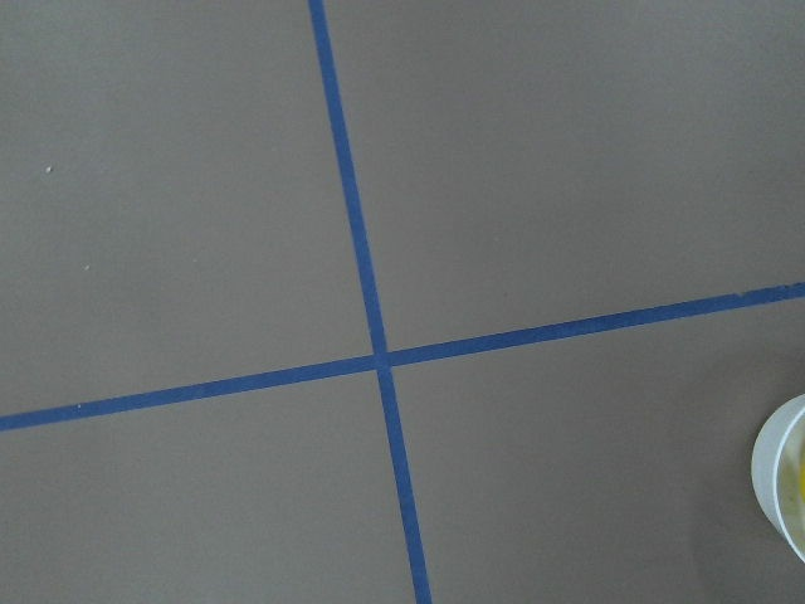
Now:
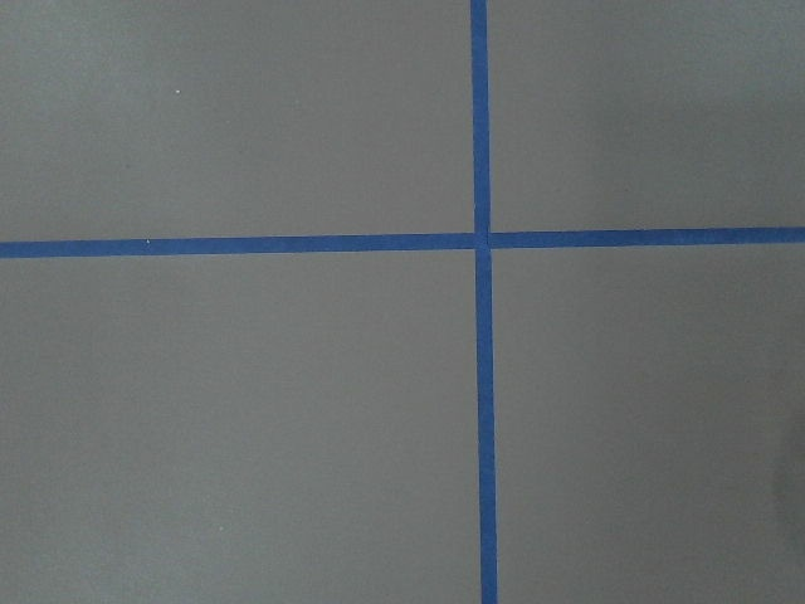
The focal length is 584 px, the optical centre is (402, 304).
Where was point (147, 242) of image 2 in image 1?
[77, 407]
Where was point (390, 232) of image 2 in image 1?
[296, 365]
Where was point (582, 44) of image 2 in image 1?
[445, 169]
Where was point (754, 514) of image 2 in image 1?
[675, 580]
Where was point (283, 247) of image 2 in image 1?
[201, 394]
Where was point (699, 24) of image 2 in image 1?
[548, 134]
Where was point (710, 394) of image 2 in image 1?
[614, 472]
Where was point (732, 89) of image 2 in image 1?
[588, 188]
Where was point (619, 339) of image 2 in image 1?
[521, 433]
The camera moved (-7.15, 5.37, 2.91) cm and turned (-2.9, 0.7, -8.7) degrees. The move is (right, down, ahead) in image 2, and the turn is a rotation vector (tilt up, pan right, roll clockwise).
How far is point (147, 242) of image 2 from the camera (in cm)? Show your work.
Same point in image 1: (77, 407)
Lens distortion: small
With the camera's turn undone = (77, 407) rotated by (2.9, -0.7, 8.7) degrees = (60, 327)
Shift in x = 60 - 147 = -87 px
Pixels from centre = 60 - 402 = -342 px
Depth = (focal length * move right - pixels from centre * move ahead) / shift = (584 * (-7.15) - (-342) * 2.91) / (-87) = (-4175.6 - (-995.22)) / (-87) = -3180.38 / (-87) = 36.6 cm
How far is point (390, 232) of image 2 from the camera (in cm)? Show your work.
Same point in image 1: (296, 365)
Lens distortion: small
With the camera's turn undone = (296, 365) rotated by (2.9, -0.7, 8.7) degrees = (283, 318)
Shift in x = 283 - 390 = -107 px
Pixels from centre = 283 - 402 = -119 px
Depth = (focal length * move right - pixels from centre * move ahead) / shift = (584 * (-7.15) - (-119) * 2.91) / (-107) = (-4175.6 - (-346.29)) / (-107) = -3829.31 / (-107) = 35.8 cm
